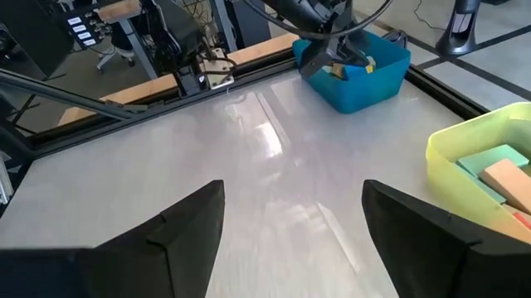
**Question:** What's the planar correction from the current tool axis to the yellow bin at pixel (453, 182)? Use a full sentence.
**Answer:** The sideways and vertical offset from the gripper's axis to the yellow bin at pixel (453, 182) is 17.4 centimetres to the right and 6.6 centimetres down.

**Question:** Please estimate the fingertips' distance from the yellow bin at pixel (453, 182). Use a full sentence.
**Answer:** The distance separating the yellow bin at pixel (453, 182) from the fingertips is 23.0 centimetres.

